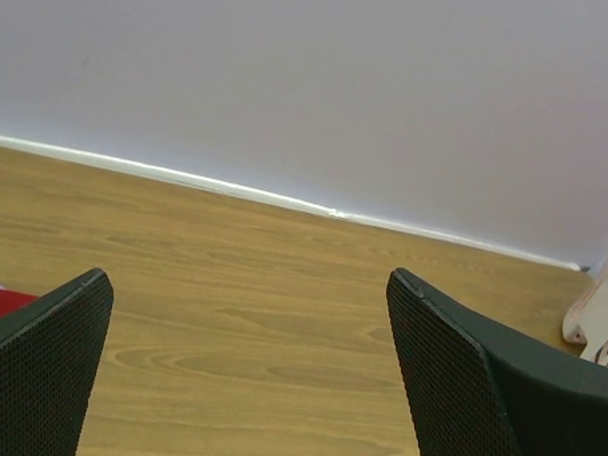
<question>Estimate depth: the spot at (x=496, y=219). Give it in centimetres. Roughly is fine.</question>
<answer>95 centimetres</answer>
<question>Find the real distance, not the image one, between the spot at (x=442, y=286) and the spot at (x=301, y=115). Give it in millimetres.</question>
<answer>325 millimetres</answer>
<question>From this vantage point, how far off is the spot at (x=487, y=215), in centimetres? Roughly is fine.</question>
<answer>93 centimetres</answer>
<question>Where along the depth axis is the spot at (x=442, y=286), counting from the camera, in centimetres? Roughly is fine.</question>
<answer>79 centimetres</answer>
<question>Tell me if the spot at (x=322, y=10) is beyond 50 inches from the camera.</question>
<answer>no</answer>
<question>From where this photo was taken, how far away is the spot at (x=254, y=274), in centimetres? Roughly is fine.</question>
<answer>64 centimetres</answer>
